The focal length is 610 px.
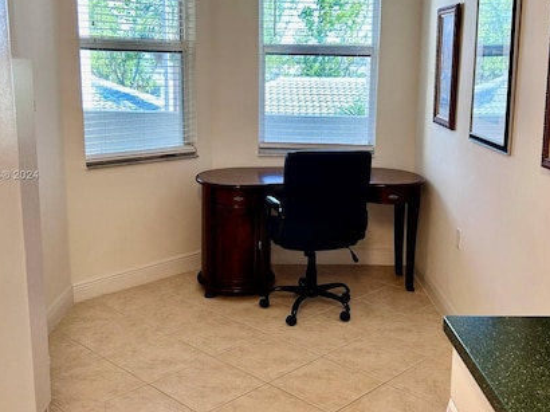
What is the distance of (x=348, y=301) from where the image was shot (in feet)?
11.8

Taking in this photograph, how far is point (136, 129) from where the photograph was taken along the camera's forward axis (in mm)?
3930

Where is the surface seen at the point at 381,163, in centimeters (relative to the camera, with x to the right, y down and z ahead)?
(76, -31, 433)

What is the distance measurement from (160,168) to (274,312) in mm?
1225

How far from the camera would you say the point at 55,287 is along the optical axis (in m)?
3.49

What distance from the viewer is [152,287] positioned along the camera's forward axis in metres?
4.02

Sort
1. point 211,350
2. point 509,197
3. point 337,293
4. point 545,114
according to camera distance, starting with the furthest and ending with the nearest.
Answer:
1. point 337,293
2. point 211,350
3. point 509,197
4. point 545,114

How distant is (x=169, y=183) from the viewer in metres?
4.11

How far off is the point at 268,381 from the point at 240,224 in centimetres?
115

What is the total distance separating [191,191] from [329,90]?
3.91 feet

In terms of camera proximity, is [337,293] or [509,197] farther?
[337,293]

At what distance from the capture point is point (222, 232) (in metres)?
3.74

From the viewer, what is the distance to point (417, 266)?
4.20m

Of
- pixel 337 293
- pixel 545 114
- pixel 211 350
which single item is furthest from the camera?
pixel 337 293

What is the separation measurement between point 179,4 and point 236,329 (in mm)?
2112

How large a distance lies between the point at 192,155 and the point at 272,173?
0.59m

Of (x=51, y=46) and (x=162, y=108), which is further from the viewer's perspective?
(x=162, y=108)

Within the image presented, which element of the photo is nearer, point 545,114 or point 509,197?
point 545,114

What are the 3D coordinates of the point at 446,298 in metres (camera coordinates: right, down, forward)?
(0.99, 0.53, 3.52)

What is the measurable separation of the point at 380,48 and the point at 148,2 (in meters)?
1.57

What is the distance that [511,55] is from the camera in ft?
8.20

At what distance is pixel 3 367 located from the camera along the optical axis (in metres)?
1.37

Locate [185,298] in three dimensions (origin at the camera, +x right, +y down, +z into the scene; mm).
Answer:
(-550, 570, 3836)
